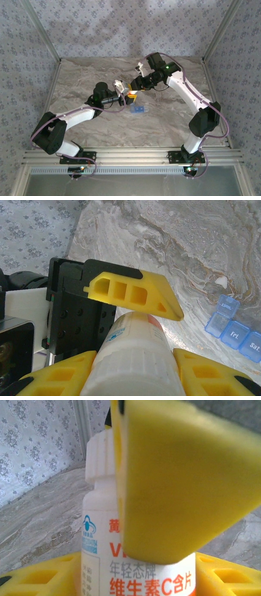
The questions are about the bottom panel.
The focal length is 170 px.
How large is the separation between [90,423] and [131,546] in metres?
0.785

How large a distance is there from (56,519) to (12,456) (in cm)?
24.2

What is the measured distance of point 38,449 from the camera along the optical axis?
0.570 meters

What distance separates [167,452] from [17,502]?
0.590 metres

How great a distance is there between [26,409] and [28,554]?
430 millimetres

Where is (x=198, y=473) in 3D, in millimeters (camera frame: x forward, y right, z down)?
(29, 12, -4)

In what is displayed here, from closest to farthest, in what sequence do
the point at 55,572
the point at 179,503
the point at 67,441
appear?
the point at 179,503
the point at 55,572
the point at 67,441

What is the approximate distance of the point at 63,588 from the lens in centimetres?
6.6

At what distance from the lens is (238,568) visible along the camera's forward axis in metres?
0.070

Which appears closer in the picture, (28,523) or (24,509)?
(28,523)

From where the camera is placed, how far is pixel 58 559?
0.081m

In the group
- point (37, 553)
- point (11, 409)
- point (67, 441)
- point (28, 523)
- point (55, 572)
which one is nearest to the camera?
point (55, 572)

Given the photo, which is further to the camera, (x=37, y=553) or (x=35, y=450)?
(x=35, y=450)

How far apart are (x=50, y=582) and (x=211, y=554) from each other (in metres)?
0.353

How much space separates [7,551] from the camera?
0.361 metres

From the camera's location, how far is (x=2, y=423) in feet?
1.499

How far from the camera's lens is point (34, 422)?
1.775 feet

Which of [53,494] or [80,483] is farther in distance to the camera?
[80,483]

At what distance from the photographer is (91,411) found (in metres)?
0.700

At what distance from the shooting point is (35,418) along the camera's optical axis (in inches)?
21.34

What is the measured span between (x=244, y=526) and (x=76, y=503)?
449 millimetres

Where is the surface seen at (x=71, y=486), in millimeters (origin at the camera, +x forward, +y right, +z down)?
(579, -202, -40)

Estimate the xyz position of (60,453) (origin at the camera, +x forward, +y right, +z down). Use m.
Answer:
(0.665, -0.277, -0.177)
